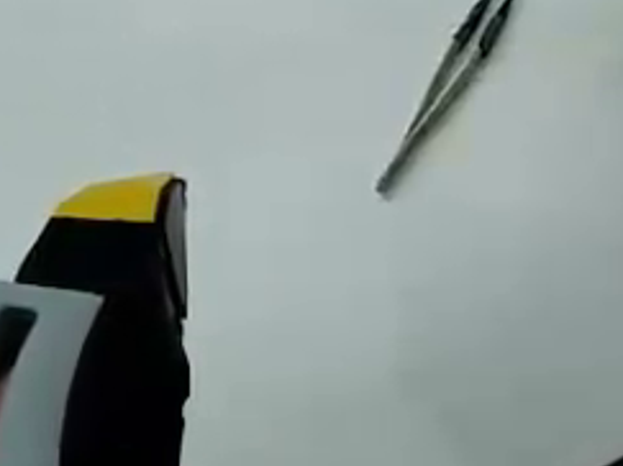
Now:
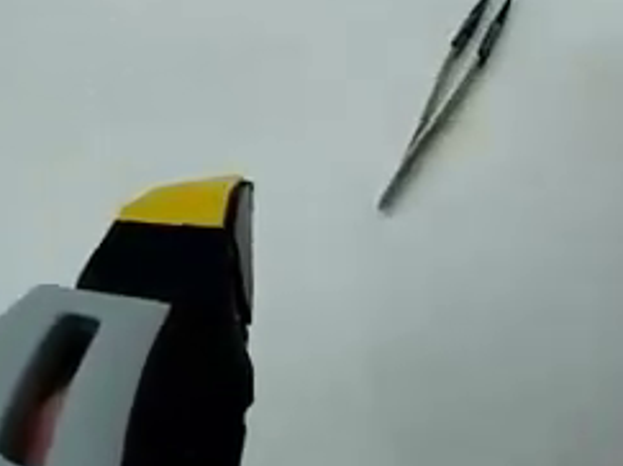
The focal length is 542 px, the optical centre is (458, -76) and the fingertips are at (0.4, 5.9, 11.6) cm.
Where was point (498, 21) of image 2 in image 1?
[500, 15]
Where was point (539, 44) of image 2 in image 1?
[545, 37]
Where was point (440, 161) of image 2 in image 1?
[444, 149]
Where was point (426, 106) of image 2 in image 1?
[426, 96]
